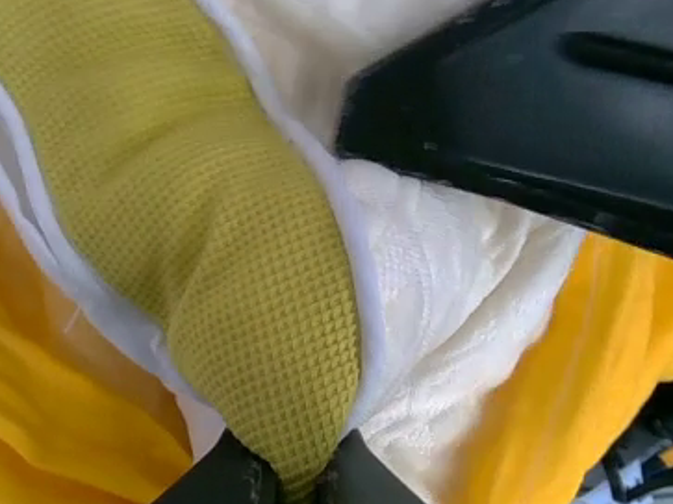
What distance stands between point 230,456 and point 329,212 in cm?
3.9

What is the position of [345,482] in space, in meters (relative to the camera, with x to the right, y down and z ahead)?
(0.001, 0.030, 0.093)

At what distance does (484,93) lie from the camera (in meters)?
0.102

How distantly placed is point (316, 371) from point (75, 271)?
0.046 metres

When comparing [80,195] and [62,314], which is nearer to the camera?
[80,195]

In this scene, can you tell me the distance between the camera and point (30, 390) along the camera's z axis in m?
0.194

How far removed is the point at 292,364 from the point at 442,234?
0.041 metres

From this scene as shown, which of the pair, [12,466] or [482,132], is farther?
[12,466]

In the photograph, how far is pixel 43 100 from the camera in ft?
0.407

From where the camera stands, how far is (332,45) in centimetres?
13.9

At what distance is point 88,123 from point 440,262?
0.214 feet

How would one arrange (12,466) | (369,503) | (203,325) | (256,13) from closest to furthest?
(369,503) < (203,325) < (256,13) < (12,466)

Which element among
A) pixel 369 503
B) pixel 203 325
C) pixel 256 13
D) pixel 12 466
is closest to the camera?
pixel 369 503

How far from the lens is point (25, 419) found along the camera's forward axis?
7.52 inches

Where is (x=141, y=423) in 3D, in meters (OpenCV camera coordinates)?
(-0.056, 0.050, 0.203)

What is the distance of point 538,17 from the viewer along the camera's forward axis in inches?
3.83

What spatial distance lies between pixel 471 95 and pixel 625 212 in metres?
0.027

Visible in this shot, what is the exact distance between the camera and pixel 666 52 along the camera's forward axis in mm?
96

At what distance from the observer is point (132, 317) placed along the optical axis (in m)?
0.121

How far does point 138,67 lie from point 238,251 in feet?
0.131

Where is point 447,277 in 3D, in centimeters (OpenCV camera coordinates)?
(2.0, 0.5, 13.2)

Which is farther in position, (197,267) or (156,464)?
(156,464)

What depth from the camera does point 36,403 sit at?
194 mm
